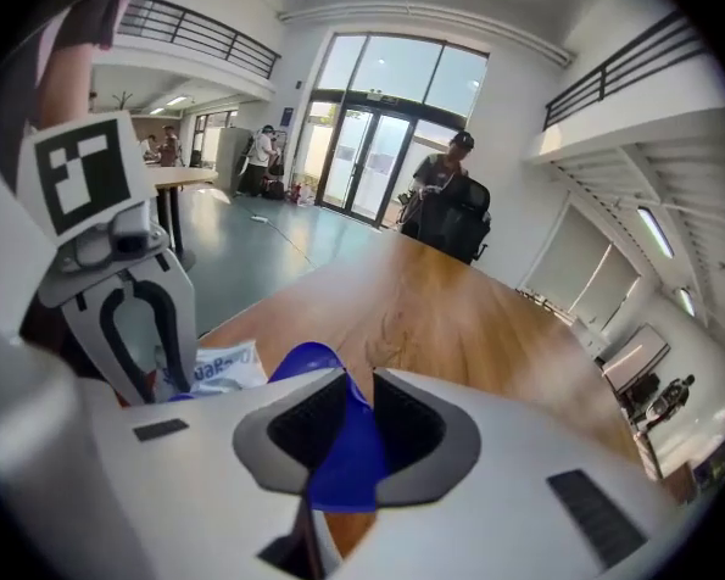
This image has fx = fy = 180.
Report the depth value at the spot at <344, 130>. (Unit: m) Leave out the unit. 3.36
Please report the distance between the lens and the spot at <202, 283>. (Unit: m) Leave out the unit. 1.32
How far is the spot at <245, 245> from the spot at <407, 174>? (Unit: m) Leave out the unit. 3.34
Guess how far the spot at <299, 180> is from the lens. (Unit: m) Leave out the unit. 3.95
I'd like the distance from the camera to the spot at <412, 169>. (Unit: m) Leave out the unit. 3.31
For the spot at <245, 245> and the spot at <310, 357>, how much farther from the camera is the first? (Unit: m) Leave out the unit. 1.83
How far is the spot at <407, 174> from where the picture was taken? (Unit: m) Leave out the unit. 3.39
